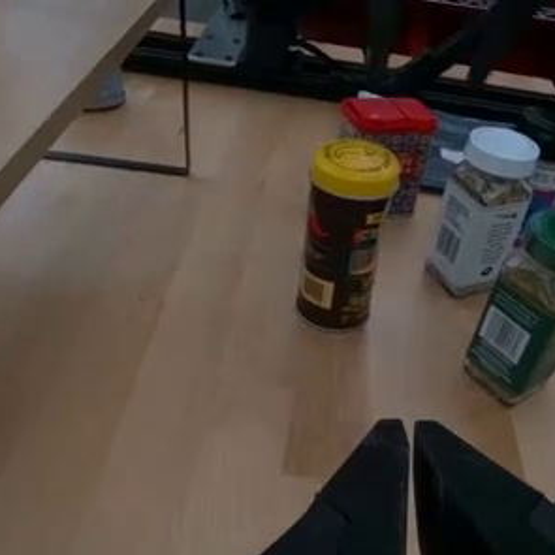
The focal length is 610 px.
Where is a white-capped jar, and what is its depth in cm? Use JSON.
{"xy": [482, 183], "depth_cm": 37.8}
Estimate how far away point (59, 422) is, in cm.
30.6
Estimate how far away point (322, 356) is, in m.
0.37
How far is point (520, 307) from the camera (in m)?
0.32
